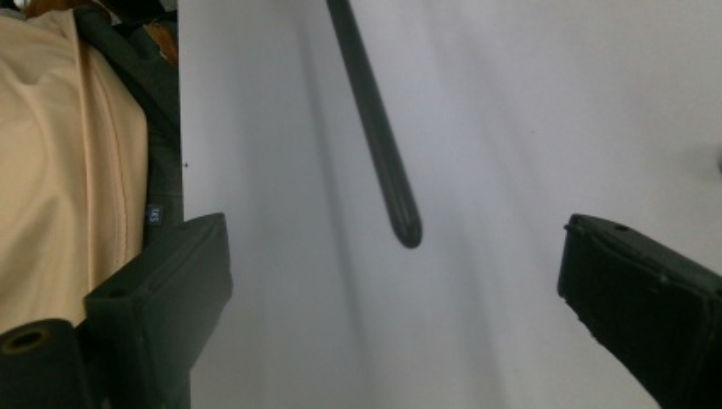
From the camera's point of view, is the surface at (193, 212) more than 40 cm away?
no
